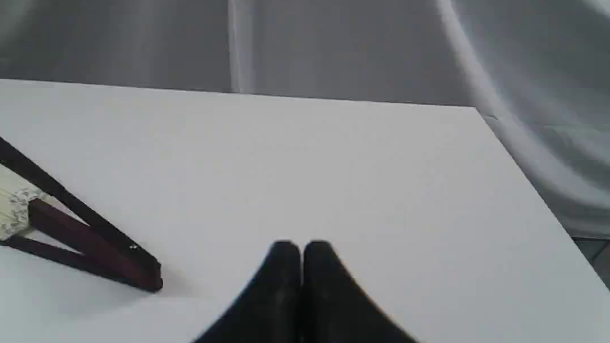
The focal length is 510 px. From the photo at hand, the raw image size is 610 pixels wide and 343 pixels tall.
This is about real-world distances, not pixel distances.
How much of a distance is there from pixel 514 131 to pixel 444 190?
1183 millimetres

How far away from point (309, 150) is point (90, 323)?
0.29 m

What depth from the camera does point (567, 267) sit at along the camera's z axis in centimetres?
43.1

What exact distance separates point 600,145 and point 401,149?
1.32 m

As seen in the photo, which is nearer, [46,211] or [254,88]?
[46,211]

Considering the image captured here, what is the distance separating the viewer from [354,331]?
7.7cm

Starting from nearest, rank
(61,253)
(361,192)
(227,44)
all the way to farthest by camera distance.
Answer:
(61,253) < (361,192) < (227,44)

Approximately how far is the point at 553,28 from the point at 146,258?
54.89 inches

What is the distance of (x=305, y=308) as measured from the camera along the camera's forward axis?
10.0cm

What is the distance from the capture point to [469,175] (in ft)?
1.79

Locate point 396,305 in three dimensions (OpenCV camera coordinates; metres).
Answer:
(0.066, 0.098, 0.381)

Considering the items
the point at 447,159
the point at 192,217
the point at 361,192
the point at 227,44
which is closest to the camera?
the point at 192,217

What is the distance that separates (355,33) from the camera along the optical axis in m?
1.39

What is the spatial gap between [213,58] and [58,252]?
3.544 feet

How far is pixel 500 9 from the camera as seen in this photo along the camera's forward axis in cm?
138.9

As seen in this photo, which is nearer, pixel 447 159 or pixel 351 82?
pixel 447 159

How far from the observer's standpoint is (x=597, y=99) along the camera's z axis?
60.66 inches

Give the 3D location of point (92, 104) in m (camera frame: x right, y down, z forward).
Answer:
(-0.255, -0.081, 0.618)

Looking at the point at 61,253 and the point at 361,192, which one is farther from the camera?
the point at 361,192

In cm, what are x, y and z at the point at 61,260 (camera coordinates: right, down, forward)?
(-18.2, 6.6, 38.8)

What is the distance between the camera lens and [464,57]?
1.45m

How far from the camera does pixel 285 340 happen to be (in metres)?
0.07

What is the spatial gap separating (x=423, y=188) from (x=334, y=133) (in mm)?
134
